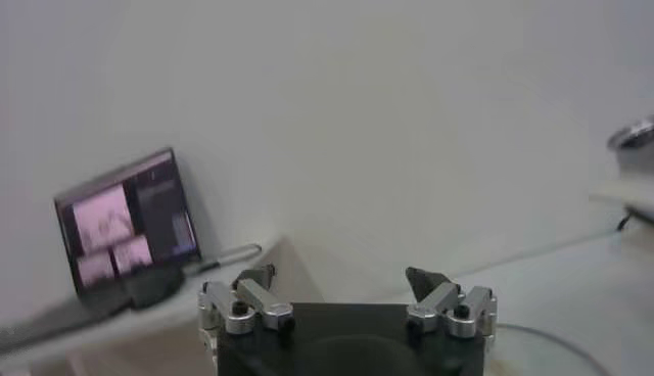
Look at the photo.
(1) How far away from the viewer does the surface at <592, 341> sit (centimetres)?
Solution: 39.8
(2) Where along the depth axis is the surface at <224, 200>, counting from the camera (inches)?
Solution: 30.3
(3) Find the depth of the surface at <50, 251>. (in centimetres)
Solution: 88.5
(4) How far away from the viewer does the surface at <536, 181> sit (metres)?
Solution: 0.632
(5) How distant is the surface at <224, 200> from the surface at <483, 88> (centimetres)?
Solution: 59.2
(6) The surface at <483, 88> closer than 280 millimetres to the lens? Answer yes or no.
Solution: no
